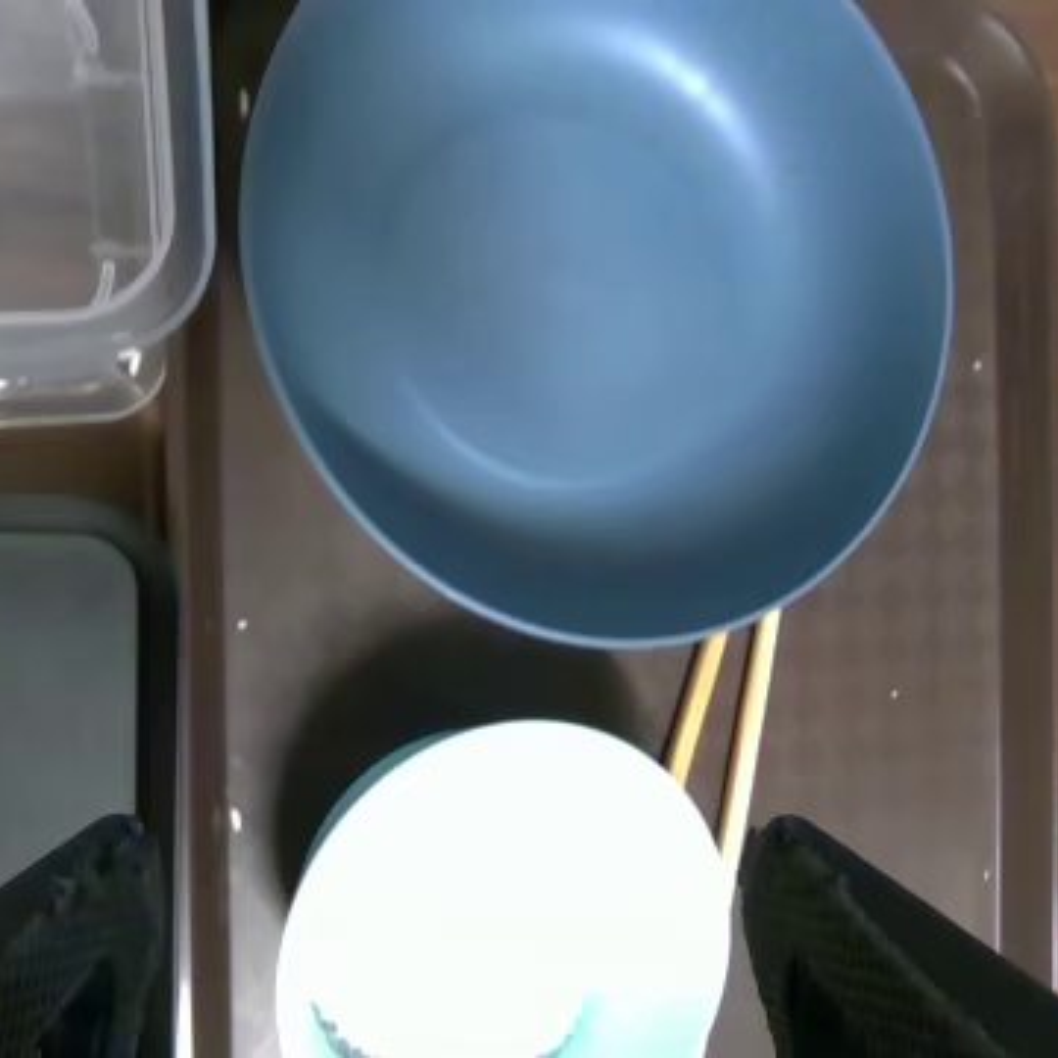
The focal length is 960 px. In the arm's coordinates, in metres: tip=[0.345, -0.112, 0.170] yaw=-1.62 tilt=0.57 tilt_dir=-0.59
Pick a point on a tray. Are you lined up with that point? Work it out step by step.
Tray: at (339, 665)
Where the gripper would land: (238, 667)
Offset right in the picture ~ 0.028 m
Offset up in the picture ~ 0.000 m
Picture right, in the arm's axes = (cos(yaw), sin(yaw)) = (cos(-1.62), sin(-1.62)) = (-0.049, -0.999)
Picture up, in the arm's axes = (-sin(yaw), cos(yaw)) = (0.999, -0.049)
Move = offset right * picture right + offset up * picture up = 0.028 * (-0.049, -0.999) + 0.000 * (0.999, -0.049) = (-0.001, -0.028) m
New position = tip + move = (0.345, -0.112) + (-0.001, -0.028) = (0.344, -0.140) m
Length of the move = sqrt((-0.001)**2 + (-0.028)**2) = 0.028 m
Lined up (within 0.02 m)? 0.028 >= 0.02, so no
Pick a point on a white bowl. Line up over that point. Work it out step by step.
White bowl: at (509, 912)
Where the gripper would land: (238, 667)
Offset right in the picture ~ 0.079 m
Offset up in the picture ~ -0.072 m
Picture right, in the arm's axes = (cos(yaw), sin(yaw)) = (cos(-1.62), sin(-1.62)) = (-0.049, -0.999)
Picture up, in the arm's axes = (-sin(yaw), cos(yaw)) = (0.999, -0.049)
Move = offset right * picture right + offset up * picture up = 0.079 * (-0.049, -0.999) + (-0.072) * (0.999, -0.049) = (-0.076, -0.075) m
New position = tip + move = (0.345, -0.112) + (-0.076, -0.075) = (0.269, -0.187) m
Length of the move = sqrt((-0.076)**2 + (-0.075)**2) = 0.107 m
Lined up before the move (within 0.02 m)? 0.107 >= 0.02, so no
